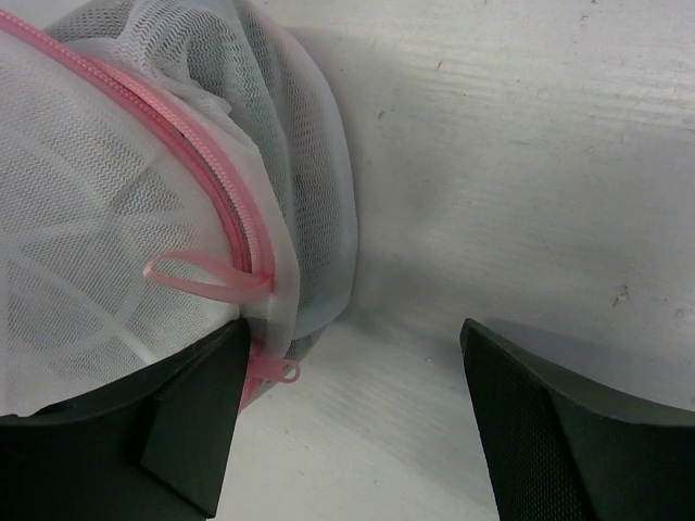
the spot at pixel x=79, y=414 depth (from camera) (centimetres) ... 6.5
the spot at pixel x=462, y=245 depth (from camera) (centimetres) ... 15.3
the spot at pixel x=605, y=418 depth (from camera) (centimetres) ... 6.2
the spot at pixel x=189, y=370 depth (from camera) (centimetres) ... 9.7
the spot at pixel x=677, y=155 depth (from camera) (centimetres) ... 11.4
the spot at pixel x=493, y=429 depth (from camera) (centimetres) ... 11.3
